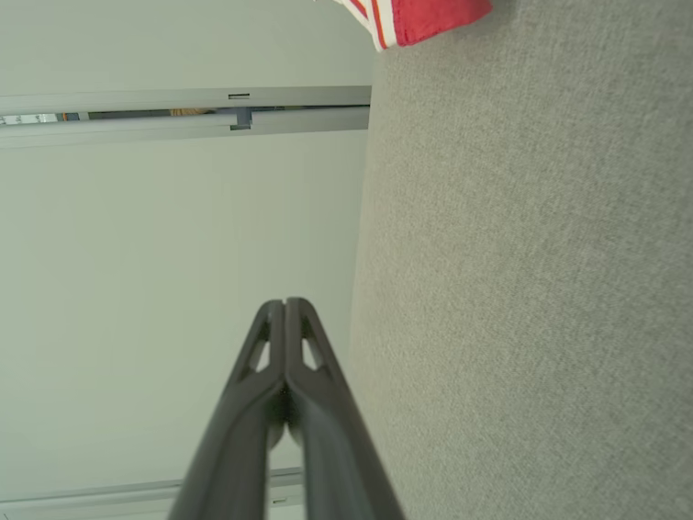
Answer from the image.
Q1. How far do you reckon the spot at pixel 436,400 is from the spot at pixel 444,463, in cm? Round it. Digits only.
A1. 4

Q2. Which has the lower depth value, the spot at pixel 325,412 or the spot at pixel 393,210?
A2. spot at pixel 325,412

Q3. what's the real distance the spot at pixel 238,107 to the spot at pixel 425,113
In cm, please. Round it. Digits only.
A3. 53

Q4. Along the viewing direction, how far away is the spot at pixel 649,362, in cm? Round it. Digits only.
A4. 16

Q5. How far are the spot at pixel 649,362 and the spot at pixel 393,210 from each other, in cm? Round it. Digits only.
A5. 23

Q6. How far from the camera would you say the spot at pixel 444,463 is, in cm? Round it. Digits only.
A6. 31

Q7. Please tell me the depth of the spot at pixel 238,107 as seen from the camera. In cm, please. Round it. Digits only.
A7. 75

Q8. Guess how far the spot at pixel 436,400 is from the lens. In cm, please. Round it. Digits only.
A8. 31

